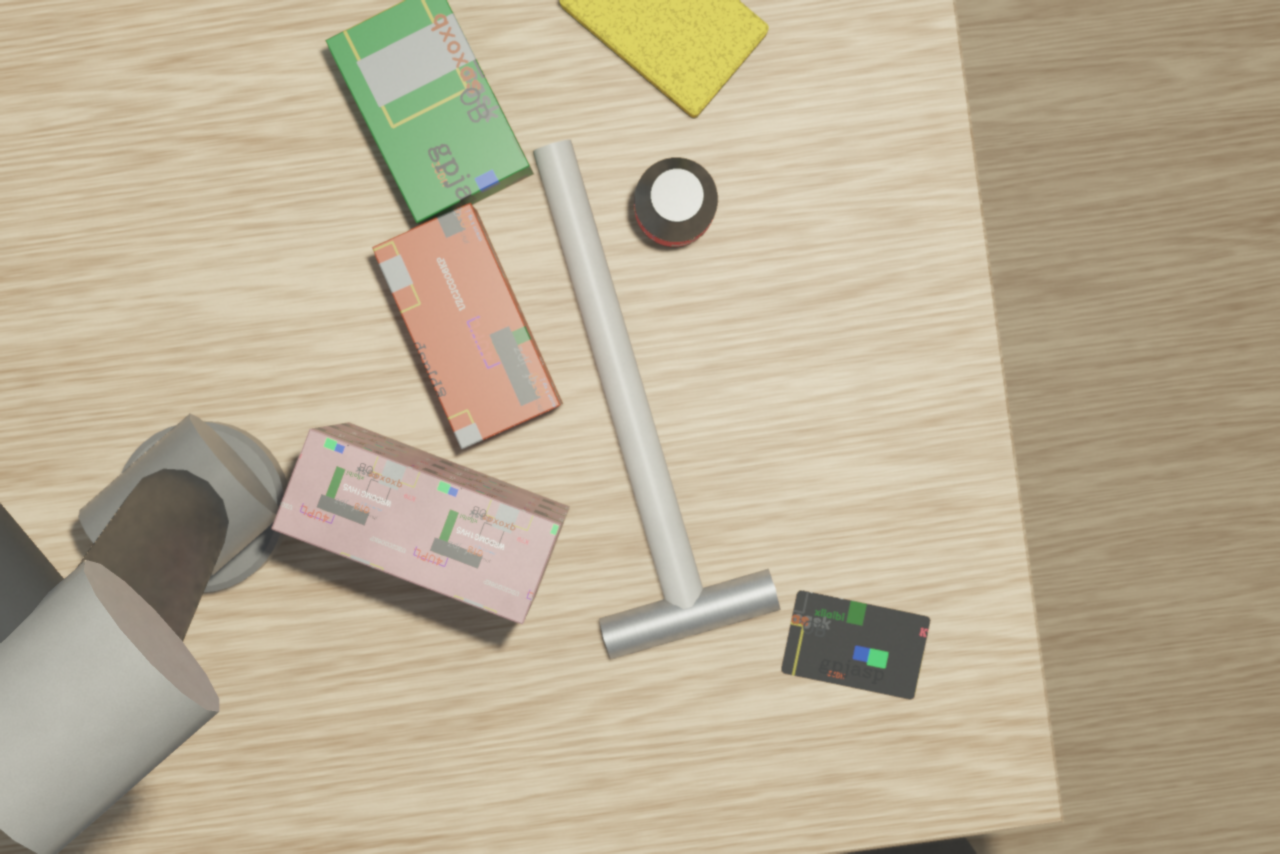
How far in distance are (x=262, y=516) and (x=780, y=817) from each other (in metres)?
0.385

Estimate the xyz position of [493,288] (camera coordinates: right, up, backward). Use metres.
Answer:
(-0.088, 0.083, -1.651)

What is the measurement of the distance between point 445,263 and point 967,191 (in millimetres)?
333

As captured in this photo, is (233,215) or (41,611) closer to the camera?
(41,611)

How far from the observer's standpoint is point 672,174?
160.4 cm

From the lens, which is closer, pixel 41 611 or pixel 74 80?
pixel 41 611

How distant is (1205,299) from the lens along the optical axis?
8.330 ft

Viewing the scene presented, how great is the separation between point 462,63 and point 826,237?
0.836 feet

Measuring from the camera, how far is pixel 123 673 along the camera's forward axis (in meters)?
1.059

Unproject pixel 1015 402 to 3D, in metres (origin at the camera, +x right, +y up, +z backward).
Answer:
(0.346, 0.023, -2.541)

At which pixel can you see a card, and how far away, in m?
(855, 644), 1.728 m

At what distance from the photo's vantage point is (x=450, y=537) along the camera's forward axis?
4.989 feet

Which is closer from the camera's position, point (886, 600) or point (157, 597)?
point (157, 597)

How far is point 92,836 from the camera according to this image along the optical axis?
173.1cm

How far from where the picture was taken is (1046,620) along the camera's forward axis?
2545 mm

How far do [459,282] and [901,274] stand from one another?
0.923 ft

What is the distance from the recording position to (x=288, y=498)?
59.85 inches

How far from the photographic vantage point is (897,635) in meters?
1.728
